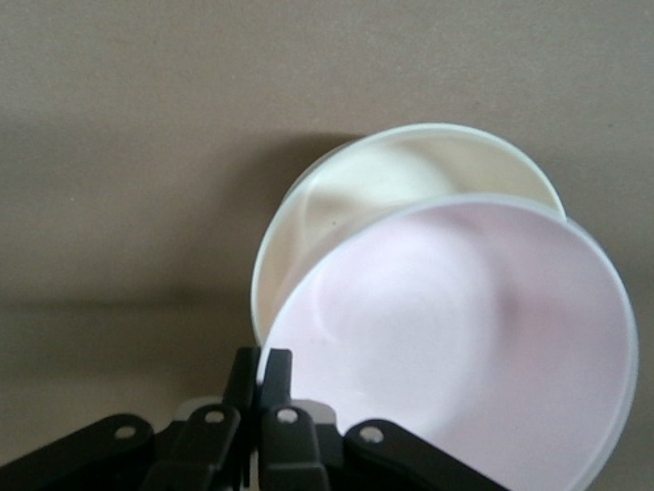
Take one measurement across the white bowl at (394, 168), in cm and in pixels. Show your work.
True span ~ 12.7 cm
Edges: (254, 264), (521, 151)
Span in the image = sqrt((521 - 254)**2 + (264 - 151)**2) = 290 px
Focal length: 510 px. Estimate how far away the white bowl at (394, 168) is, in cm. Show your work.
Depth = focal length * true span / span in the image = 510 * 12.7 / 290 = 22.3 cm
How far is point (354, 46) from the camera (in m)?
0.207
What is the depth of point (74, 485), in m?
0.096
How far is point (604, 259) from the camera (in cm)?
16.9
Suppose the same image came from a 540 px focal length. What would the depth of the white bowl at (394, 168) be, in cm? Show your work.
Depth = focal length * true span / span in the image = 540 * 12.7 / 290 = 23.6 cm
